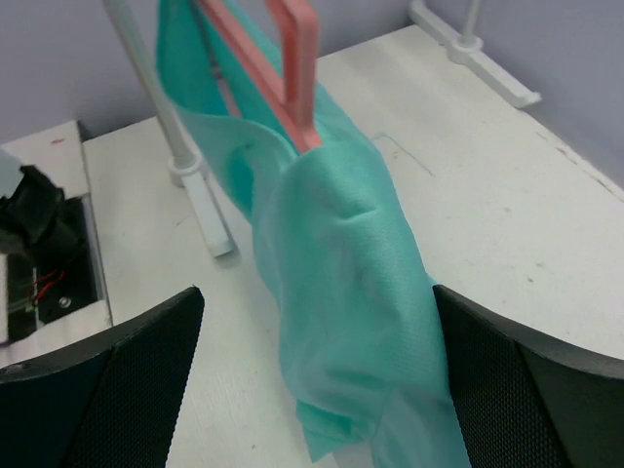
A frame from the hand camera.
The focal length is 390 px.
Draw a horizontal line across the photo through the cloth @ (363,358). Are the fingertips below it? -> no
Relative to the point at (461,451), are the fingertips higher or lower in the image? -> higher
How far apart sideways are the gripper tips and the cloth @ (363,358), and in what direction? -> right by 18 millimeters
